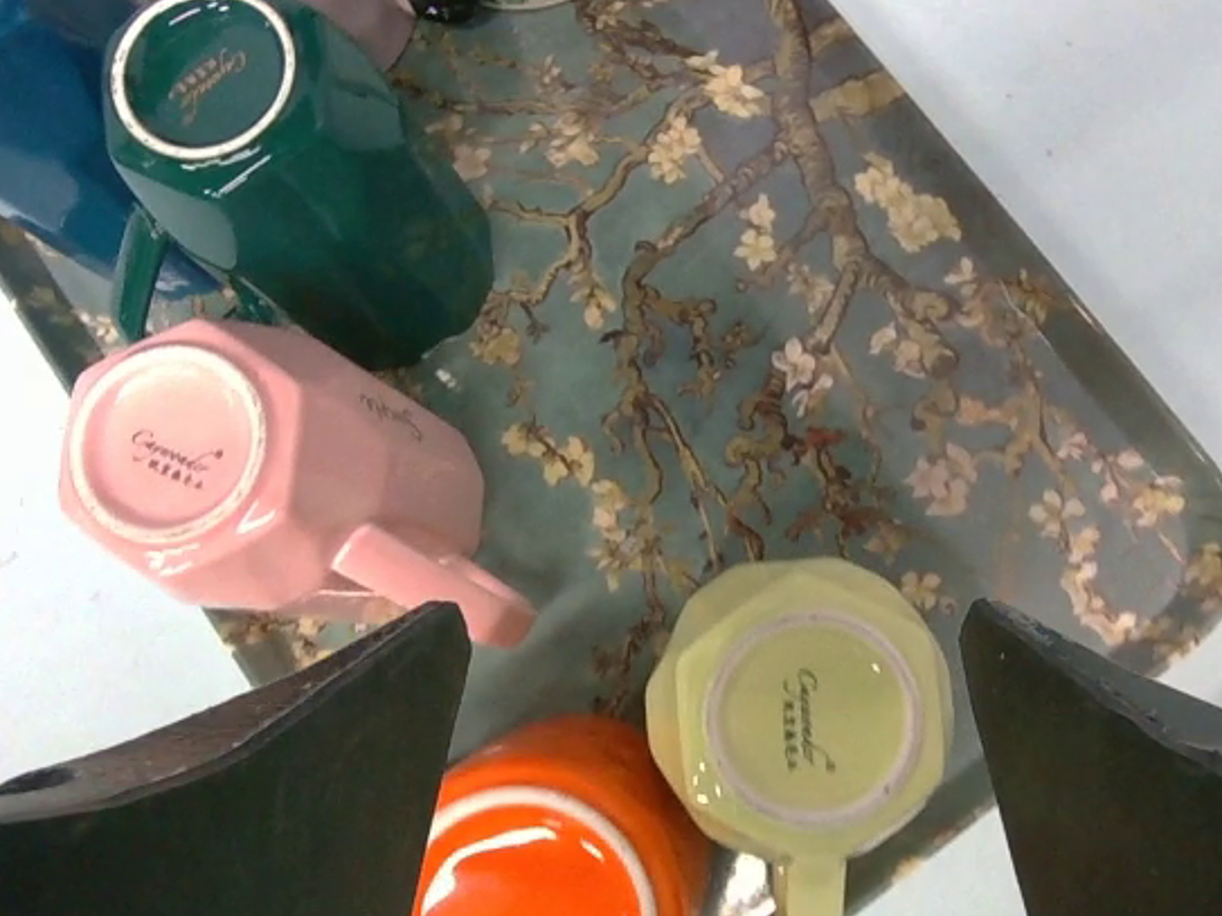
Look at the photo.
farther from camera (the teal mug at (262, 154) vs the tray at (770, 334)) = tray
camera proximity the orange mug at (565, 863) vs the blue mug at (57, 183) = orange mug
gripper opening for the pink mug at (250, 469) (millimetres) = 71
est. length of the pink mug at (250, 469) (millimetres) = 120
